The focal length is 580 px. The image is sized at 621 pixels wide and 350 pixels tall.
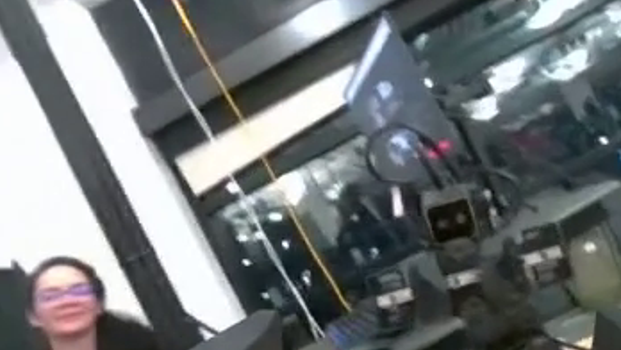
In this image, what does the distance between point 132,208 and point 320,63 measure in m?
3.120

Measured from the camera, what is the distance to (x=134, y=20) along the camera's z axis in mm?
4056

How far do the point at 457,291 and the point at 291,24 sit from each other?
3399mm

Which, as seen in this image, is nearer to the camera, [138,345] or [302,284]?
[138,345]

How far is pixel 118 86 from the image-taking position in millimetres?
4066

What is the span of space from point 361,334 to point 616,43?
10.124 feet

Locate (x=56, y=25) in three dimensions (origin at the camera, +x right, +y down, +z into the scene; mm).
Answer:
(-1612, -944, 4075)

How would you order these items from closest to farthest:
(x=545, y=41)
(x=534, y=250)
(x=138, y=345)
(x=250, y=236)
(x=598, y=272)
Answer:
(x=534, y=250) < (x=138, y=345) < (x=598, y=272) < (x=545, y=41) < (x=250, y=236)

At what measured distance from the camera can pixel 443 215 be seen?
1.764ft

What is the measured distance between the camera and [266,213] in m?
3.857

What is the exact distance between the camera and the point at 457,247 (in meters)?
0.523

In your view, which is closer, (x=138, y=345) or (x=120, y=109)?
(x=138, y=345)

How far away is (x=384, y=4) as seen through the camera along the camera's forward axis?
142.06 inches

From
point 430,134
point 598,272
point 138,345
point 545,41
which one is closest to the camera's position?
point 430,134

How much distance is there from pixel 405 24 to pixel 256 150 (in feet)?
4.101

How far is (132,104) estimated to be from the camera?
4073 mm

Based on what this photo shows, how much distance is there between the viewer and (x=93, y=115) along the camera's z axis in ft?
13.049

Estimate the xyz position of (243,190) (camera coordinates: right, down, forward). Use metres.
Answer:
(-0.422, 0.109, 3.903)

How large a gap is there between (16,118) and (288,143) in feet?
5.471

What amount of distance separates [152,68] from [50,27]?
68.2cm

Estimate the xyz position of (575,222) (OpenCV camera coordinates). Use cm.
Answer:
(52.2, 9.2, 107.4)

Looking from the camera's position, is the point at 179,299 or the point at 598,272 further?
the point at 598,272

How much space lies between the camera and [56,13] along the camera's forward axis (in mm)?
4098
